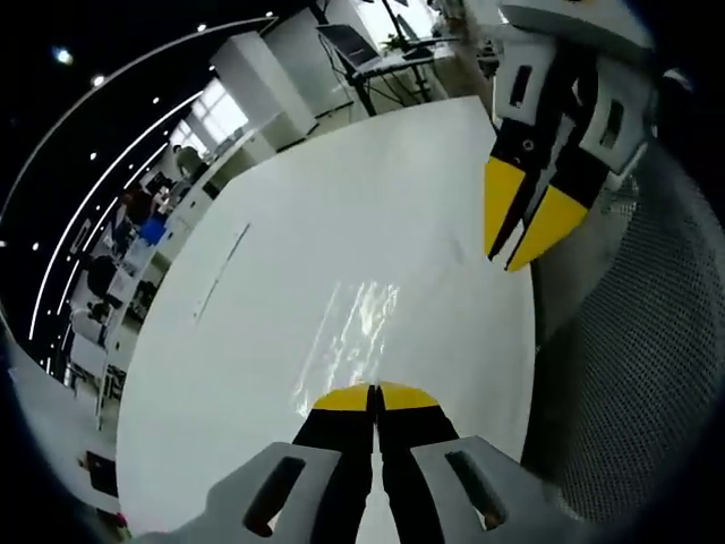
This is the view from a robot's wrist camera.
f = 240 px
**distance camera pixel [356, 281]
No need to be exact. Reply in plain English.**
The photo places pixel [356, 281] at a depth of 297 millimeters.

**Taking 110 millimeters as the threshold, is pixel [248, 396] beyond it from the camera?**
Yes

**Length of the straight line joining pixel [248, 396] and pixel [562, 363]? No need to be exact. Reply in plain English.**
As the crow flies, pixel [248, 396] to pixel [562, 363] is 360 millimeters.

**Nearer to camera: pixel [182, 322], or pixel [503, 283]? Reply in plain English.**
Between pixel [182, 322] and pixel [503, 283], the one more in the foreground is pixel [503, 283].

**Estimate, in the real 3D scene, the distance from pixel [503, 283] to pixel [356, 281]. No need to be exact. Reply in plain English.**
The distance separating pixel [503, 283] and pixel [356, 281] is roughly 171 millimeters.

**What is the distance between the camera and pixel [245, 143]? No need to be exact. Reply in plain English.**
The distance from the camera to pixel [245, 143] is 2802 millimeters.

**Pixel [562, 363] or pixel [264, 350]: which one is nearer the camera? Reply in plain English.**
Of pixel [562, 363] and pixel [264, 350], the lower depth value goes to pixel [562, 363].

